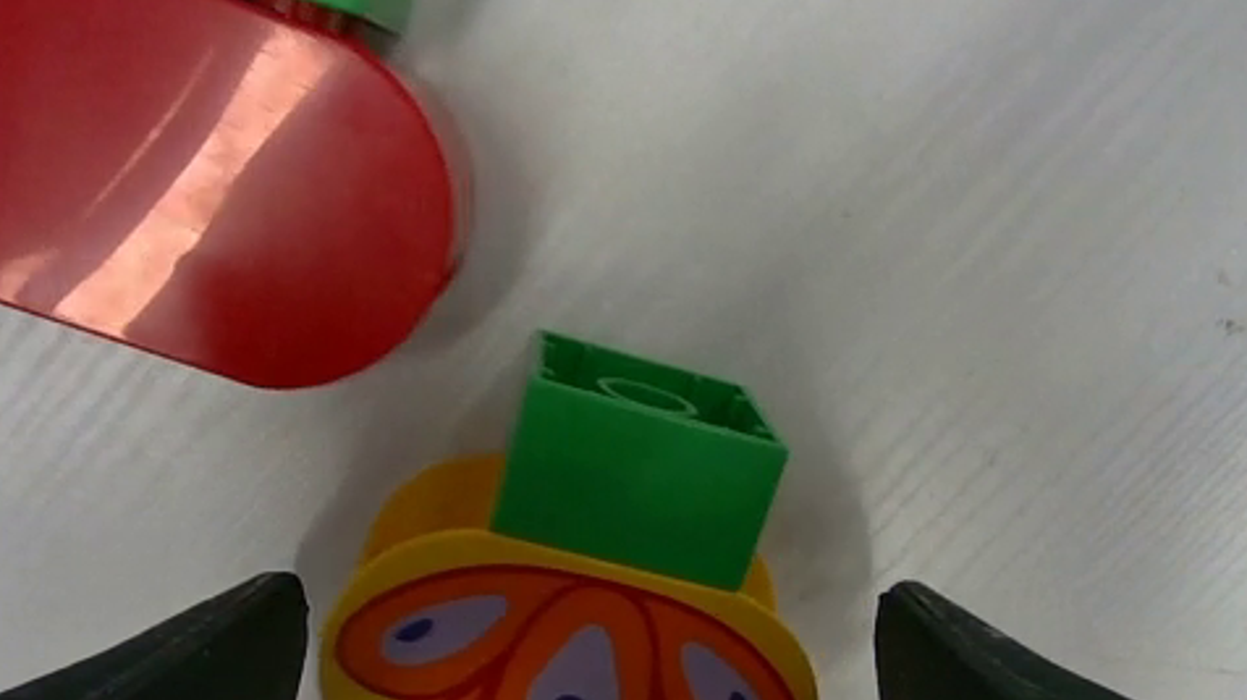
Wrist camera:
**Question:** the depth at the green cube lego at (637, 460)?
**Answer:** It's roughly 118 mm from the lens.

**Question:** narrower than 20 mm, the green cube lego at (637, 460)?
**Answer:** no

